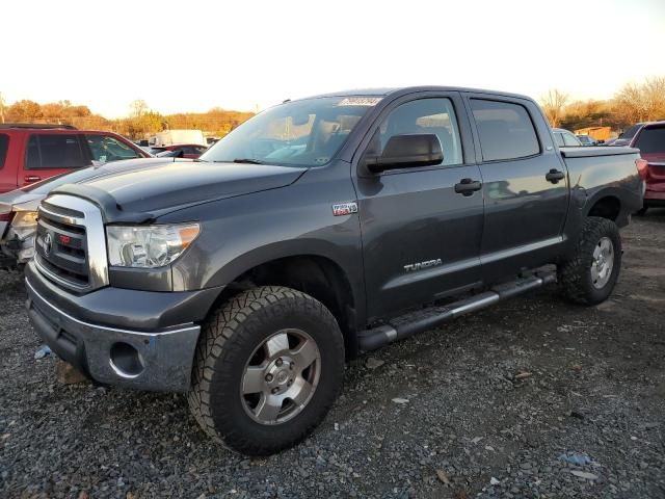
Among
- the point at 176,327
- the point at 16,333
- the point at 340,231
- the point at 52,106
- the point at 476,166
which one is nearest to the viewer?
the point at 176,327

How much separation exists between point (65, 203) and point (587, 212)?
13.5ft

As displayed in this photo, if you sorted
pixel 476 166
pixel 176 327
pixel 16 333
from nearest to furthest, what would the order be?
pixel 176 327
pixel 476 166
pixel 16 333

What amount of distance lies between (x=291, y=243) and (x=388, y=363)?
153cm

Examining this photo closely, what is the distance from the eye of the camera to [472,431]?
9.07 ft

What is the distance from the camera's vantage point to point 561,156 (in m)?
4.24

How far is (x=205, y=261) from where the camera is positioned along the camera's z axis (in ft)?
7.36

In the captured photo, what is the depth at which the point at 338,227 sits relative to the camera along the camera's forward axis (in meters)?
2.68

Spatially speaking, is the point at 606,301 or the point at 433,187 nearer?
the point at 433,187

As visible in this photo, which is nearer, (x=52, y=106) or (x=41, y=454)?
(x=41, y=454)

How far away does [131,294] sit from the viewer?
7.29ft

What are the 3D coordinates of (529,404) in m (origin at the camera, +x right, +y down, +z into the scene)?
(1.18, 0.93, 3.04)

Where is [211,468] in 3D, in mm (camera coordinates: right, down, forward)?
(-589, 1064, 2459)

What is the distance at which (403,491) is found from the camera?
2309 millimetres

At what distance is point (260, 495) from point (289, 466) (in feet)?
0.77

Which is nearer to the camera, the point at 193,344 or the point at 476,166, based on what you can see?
the point at 193,344

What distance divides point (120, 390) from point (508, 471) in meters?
2.33

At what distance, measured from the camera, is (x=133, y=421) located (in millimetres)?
2850

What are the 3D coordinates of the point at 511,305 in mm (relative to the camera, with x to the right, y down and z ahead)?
(1742, 540, 4914)

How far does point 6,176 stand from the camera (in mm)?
6520

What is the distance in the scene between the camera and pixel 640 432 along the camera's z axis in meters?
2.72

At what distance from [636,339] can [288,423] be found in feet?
9.83

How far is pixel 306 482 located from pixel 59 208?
1.84 m
